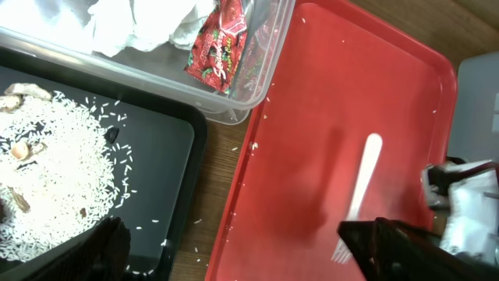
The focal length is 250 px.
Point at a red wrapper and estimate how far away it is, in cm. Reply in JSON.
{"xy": [219, 43], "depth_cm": 27.2}
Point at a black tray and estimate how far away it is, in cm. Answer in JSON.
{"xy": [165, 131], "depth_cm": 26.7}
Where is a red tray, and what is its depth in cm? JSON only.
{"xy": [364, 82], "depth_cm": 34.6}
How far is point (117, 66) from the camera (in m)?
0.185
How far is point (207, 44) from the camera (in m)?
0.263
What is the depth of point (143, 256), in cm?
25.6
